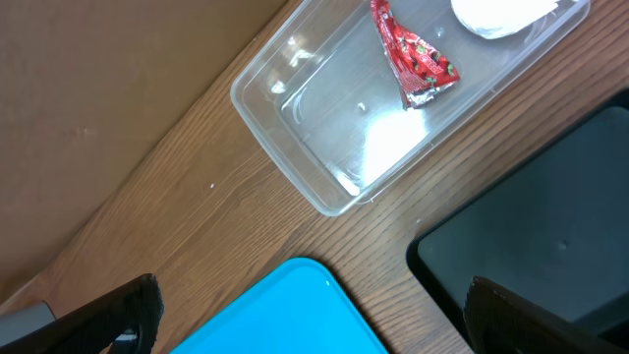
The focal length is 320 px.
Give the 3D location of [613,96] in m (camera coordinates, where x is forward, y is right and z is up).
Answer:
(0.310, 0.296, 0.077)

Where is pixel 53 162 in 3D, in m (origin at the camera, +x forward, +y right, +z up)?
(0.416, -0.340, 0.017)

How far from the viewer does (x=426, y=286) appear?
14.37 inches

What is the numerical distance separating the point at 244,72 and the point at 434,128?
0.22 meters

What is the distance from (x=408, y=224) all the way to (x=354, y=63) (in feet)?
0.69

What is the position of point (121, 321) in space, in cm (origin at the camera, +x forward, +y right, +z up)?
(7.6, -4.6, -3.5)

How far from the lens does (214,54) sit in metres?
0.44

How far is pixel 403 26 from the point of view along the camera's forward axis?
0.38 m

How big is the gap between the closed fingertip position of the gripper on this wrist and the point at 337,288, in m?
0.33

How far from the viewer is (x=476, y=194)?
0.35 m

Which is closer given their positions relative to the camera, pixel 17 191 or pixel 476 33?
pixel 476 33

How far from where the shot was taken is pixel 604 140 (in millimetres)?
311

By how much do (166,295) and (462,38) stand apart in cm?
55.6

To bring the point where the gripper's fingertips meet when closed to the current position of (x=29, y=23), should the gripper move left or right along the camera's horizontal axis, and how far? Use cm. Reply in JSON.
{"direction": "left", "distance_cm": 24.2}

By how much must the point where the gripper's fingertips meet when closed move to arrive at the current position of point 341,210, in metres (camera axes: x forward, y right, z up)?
(0.207, 0.028, 0.002)

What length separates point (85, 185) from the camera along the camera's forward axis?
0.50m

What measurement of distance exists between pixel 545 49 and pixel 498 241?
0.679 ft

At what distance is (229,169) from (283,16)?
0.23m

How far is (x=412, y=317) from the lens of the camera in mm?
376

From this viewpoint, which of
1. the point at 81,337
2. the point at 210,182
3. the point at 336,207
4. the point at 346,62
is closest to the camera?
the point at 81,337

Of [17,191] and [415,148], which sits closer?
[415,148]

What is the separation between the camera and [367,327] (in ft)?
1.26

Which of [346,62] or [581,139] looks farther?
[346,62]

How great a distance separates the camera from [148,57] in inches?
14.85

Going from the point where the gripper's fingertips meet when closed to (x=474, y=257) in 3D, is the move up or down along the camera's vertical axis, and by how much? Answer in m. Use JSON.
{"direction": "down", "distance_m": 0.055}

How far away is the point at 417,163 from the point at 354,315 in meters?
0.20

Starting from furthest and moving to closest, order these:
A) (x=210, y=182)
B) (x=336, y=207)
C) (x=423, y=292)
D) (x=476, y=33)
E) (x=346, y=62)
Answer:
1. (x=210, y=182)
2. (x=346, y=62)
3. (x=423, y=292)
4. (x=476, y=33)
5. (x=336, y=207)
